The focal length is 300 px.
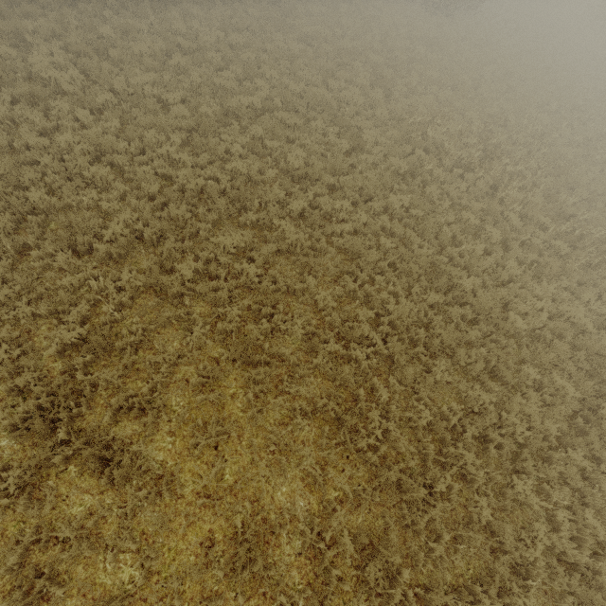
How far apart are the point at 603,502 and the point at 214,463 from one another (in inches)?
307

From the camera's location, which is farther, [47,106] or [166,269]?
[47,106]

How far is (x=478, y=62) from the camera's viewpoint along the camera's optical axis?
20.8m

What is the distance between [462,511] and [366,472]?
6.48 ft

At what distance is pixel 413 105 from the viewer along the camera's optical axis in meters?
14.0

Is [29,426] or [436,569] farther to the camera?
[436,569]

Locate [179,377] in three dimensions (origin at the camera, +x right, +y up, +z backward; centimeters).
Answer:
(-246, -148, -603)

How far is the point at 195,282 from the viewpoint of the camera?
286 inches

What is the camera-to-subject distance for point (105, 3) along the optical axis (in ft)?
45.7

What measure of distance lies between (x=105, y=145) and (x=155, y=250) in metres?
3.68

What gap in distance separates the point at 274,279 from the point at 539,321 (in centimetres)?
742

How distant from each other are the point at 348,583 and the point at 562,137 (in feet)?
74.5

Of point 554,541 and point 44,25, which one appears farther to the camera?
point 44,25

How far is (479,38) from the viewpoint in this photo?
24.5 metres

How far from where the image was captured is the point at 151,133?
29.7 ft

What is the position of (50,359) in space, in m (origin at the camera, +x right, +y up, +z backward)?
(-4.76, -1.06, -5.72)

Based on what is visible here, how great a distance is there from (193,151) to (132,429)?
848cm

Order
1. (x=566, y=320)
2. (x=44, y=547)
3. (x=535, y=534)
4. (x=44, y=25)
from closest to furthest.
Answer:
(x=44, y=547) < (x=535, y=534) < (x=566, y=320) < (x=44, y=25)

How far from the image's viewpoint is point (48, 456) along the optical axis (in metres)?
4.64

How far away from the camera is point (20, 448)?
4914mm

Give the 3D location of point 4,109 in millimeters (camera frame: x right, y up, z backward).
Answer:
(-8303, 5382, -8422)

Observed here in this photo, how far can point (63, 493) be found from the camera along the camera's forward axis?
4.74 metres

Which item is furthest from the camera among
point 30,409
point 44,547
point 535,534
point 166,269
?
point 166,269
